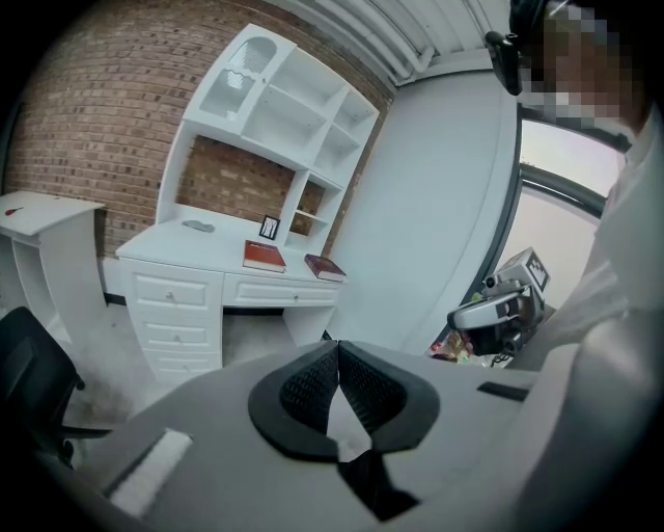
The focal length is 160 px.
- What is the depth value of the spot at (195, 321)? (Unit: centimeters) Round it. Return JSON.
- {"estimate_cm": 48}
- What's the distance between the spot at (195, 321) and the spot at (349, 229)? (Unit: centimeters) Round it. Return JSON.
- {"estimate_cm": 126}
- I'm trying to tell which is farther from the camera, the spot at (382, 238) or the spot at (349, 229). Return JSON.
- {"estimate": "spot at (349, 229)"}
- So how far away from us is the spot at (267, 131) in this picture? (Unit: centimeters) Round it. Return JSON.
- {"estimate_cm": 77}
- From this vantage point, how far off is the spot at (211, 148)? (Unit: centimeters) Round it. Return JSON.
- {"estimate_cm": 68}
